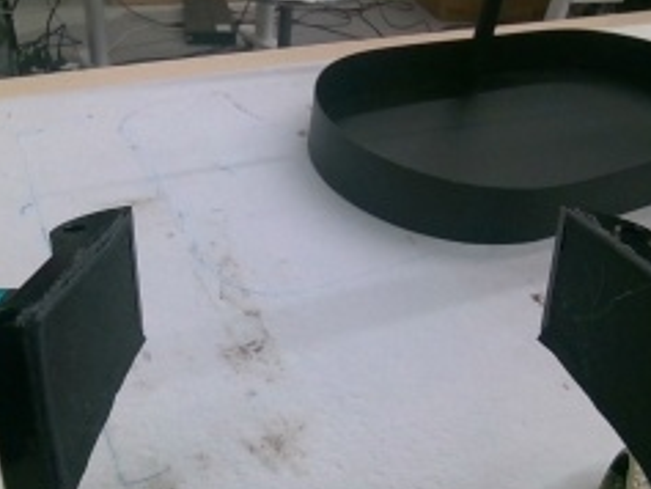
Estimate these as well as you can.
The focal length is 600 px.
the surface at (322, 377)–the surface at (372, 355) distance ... 2.1 cm
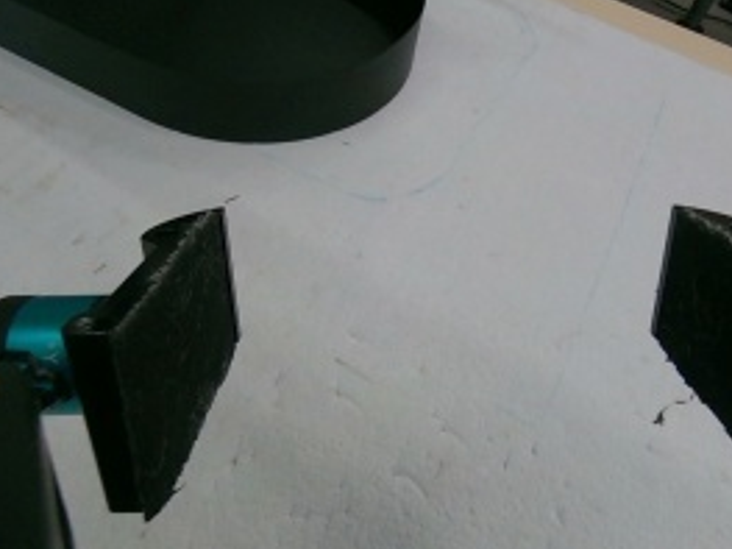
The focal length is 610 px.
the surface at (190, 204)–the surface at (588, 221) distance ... 15.4 cm
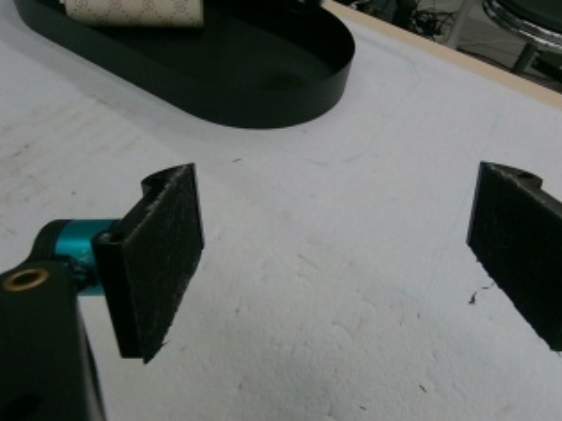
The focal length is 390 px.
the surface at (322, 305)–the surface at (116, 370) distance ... 9.1 cm
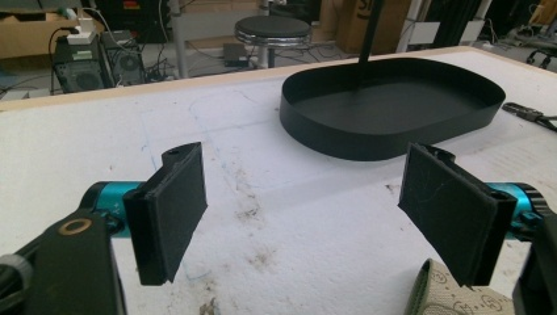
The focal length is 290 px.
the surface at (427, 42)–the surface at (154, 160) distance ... 221.9 cm
